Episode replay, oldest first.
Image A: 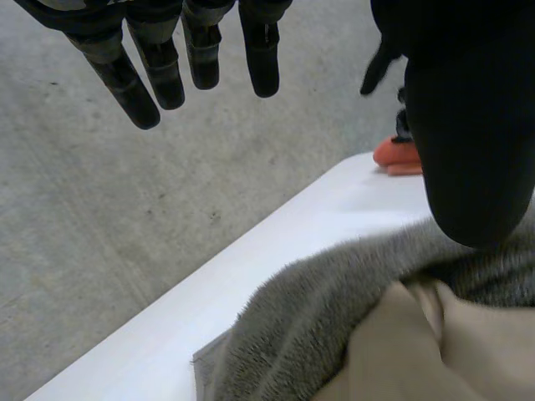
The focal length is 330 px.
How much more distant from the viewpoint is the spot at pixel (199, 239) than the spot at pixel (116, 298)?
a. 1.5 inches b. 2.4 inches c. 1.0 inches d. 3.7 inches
d
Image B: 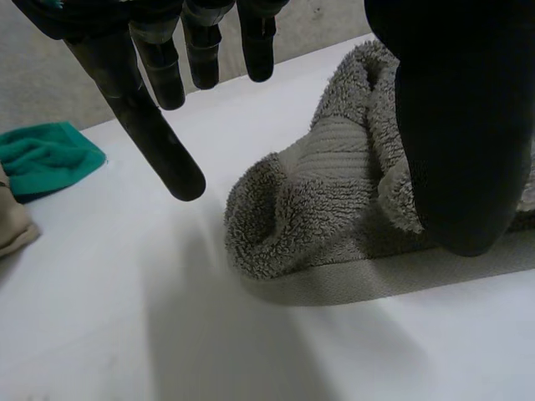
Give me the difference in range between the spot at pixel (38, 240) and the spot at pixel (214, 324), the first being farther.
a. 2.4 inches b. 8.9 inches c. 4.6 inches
c
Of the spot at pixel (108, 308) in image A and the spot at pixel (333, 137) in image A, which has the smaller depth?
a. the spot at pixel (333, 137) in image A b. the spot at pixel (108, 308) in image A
b
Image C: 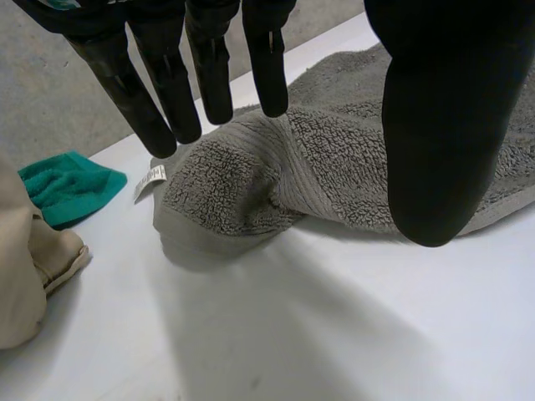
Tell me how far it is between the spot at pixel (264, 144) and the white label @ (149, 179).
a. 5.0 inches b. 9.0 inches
b
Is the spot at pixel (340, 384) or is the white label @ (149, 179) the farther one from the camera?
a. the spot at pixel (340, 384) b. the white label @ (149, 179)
b
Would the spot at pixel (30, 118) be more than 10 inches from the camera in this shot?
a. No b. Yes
b
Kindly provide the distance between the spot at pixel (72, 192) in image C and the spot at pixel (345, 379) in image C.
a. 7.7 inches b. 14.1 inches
b
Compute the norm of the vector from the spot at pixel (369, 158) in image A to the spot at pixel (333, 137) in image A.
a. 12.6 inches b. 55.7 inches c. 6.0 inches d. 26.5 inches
c
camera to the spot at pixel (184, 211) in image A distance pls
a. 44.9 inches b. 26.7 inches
b
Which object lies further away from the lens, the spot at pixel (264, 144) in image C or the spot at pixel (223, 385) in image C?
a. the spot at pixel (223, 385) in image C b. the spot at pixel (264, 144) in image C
b
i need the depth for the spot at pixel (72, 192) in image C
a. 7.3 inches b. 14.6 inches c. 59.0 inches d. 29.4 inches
b
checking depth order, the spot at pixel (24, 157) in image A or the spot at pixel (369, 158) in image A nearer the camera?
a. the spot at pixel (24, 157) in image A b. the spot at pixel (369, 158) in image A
a
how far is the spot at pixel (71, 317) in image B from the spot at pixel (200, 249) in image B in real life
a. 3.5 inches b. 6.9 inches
a
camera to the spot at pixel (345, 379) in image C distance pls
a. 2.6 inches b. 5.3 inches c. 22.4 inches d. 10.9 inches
b
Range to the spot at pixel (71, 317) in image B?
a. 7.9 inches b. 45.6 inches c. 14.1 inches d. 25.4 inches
a
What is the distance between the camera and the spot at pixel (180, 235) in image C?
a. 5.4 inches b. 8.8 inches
b
